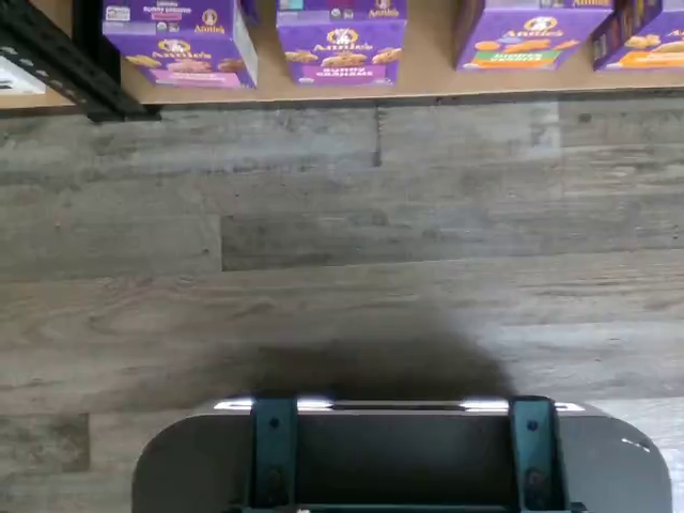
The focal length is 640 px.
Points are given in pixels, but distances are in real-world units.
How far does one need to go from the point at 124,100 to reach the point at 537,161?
0.58 meters

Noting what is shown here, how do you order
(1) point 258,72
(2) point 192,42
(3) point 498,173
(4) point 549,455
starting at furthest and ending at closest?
1. (3) point 498,173
2. (1) point 258,72
3. (2) point 192,42
4. (4) point 549,455

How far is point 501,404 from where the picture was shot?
24.76 inches

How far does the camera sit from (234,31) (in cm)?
69.3

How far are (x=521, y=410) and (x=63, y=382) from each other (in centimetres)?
67.0

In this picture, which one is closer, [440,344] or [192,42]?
[192,42]

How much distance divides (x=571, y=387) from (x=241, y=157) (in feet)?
1.91

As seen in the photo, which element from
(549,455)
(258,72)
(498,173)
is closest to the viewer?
(549,455)

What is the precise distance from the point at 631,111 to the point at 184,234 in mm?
679

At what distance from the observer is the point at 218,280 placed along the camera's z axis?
3.092 feet

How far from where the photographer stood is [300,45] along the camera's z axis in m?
0.73

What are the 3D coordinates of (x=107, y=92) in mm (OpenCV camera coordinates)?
(-311, -224, 828)

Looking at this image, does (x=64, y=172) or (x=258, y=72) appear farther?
(x=64, y=172)

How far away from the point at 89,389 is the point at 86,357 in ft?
0.15

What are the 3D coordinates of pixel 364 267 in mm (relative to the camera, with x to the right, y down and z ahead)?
(20, 0, 939)

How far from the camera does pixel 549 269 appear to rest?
93.7 cm

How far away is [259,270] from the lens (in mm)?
942

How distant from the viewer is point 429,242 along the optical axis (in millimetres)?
940

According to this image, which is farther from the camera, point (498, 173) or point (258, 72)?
point (498, 173)

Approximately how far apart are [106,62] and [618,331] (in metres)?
0.80

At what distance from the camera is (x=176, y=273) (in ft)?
3.10

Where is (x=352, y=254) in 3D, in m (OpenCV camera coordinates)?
(0.001, -0.019, 0.941)

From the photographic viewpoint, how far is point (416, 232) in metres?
0.94
